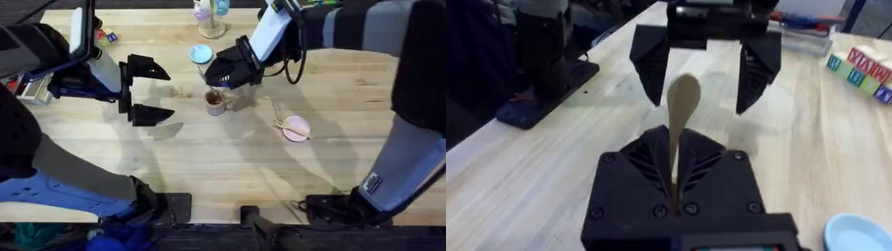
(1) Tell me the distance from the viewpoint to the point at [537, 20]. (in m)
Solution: 0.35 m
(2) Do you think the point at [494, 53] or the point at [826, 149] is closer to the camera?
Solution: the point at [826, 149]
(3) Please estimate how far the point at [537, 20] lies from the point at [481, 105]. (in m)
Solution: 1.43 m
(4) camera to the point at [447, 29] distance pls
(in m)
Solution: 1.22 m
